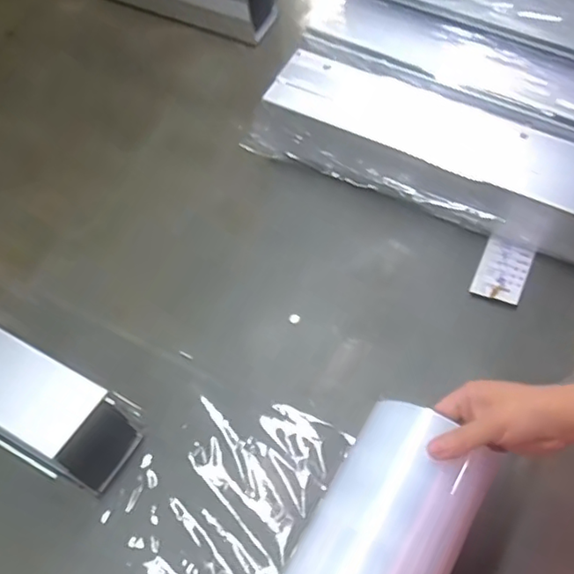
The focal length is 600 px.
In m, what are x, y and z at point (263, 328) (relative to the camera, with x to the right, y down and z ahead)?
(-0.022, 0.050, 0.668)

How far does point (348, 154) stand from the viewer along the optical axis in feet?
2.315

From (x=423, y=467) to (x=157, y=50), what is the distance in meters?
0.706

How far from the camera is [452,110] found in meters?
0.678

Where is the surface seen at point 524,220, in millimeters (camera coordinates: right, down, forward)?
(258, -69, 631)

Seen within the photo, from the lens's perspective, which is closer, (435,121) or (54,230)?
(435,121)

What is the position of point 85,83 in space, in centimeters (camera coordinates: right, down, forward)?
(-25.2, -25.5, 86.8)

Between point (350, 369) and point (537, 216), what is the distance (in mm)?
255

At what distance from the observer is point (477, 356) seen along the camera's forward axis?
2.006 feet

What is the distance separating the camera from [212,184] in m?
0.750

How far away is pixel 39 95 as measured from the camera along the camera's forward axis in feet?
2.846

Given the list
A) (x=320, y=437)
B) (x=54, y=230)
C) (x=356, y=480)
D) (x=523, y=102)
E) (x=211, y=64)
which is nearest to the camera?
(x=356, y=480)

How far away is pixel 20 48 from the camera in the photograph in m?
0.907

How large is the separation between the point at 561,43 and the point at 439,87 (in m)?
0.136

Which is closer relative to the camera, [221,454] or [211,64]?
[221,454]

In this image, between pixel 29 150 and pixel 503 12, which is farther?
pixel 29 150

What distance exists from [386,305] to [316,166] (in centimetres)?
20.1

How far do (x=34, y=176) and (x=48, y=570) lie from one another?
466 mm

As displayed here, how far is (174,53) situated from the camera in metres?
0.887

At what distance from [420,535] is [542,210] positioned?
1.235ft

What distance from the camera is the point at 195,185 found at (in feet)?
2.469

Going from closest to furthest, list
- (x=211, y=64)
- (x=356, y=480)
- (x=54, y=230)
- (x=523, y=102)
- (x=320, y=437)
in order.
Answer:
(x=356, y=480) → (x=320, y=437) → (x=523, y=102) → (x=54, y=230) → (x=211, y=64)

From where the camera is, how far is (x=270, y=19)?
0.914 meters
